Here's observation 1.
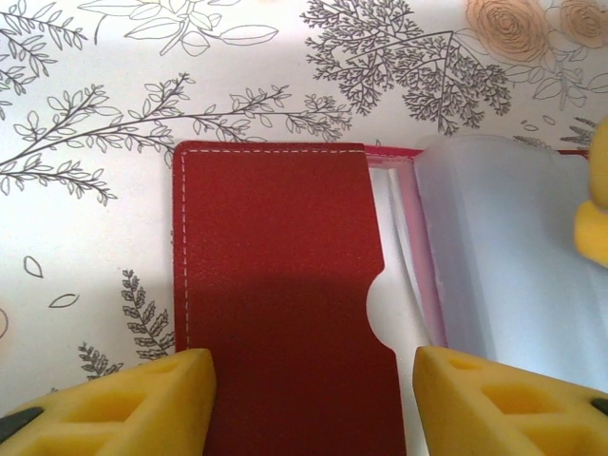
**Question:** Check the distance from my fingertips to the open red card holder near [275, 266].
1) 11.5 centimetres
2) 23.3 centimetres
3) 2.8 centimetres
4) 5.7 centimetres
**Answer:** 3

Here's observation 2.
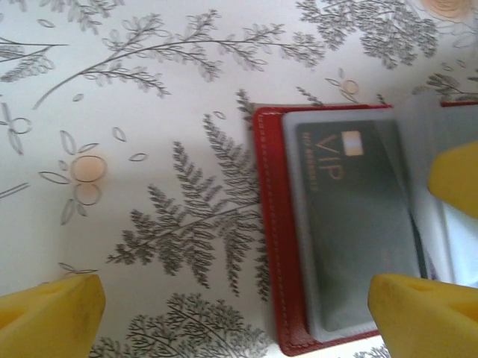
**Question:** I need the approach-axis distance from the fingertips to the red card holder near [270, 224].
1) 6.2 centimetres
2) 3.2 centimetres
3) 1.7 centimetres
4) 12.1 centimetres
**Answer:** 2

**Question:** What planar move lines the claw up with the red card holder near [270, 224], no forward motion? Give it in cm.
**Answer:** Right: 1.0 centimetres and up: 0.2 centimetres

